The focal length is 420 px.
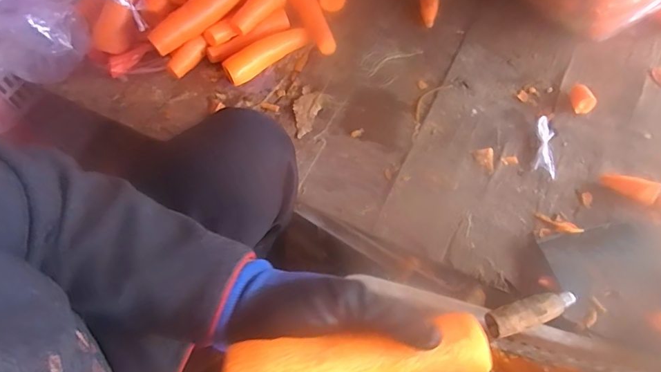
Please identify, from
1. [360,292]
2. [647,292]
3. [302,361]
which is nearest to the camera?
[302,361]

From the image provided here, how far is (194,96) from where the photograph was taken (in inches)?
25.97

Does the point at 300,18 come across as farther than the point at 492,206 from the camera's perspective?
Yes

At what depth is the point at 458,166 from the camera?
58.6 centimetres

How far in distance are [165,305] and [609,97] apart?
0.65 metres

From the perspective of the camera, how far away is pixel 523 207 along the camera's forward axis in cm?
55.3

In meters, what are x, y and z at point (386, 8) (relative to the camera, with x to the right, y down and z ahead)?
(0.094, -0.302, 0.733)

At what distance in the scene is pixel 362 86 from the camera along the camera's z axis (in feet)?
2.15

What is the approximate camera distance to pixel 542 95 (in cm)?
63.6

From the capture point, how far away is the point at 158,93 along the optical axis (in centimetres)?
66.4

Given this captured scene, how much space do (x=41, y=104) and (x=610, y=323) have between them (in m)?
0.95

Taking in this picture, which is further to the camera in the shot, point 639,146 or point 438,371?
point 639,146

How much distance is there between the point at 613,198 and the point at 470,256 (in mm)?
204

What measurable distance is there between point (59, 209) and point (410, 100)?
0.48 metres

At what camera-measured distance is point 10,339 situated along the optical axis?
0.623 ft

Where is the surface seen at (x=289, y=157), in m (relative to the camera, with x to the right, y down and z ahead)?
(-0.046, -0.030, 0.467)

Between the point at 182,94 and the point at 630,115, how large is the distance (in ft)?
2.17

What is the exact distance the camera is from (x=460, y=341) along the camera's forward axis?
29.0 centimetres

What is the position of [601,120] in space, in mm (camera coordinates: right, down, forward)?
(384, -92, 615)

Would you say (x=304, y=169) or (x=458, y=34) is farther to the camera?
(x=458, y=34)

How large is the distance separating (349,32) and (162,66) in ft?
1.02

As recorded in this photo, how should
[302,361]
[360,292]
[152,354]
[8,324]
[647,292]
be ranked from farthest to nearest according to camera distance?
[647,292] → [152,354] → [360,292] → [302,361] → [8,324]

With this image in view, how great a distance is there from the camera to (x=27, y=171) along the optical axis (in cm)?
29.0
